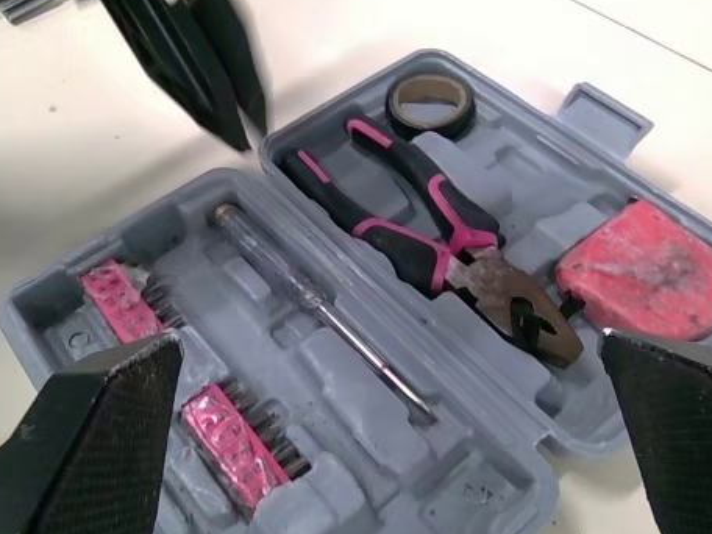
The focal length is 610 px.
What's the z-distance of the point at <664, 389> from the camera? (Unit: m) 0.083 metres.
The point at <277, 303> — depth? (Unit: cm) 24.8 centimetres.
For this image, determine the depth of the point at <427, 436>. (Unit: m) 0.211 metres.
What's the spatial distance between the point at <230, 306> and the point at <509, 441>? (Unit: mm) 120 millimetres.
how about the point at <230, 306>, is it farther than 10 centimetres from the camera Yes.
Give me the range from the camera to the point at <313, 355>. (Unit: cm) 23.1 centimetres.
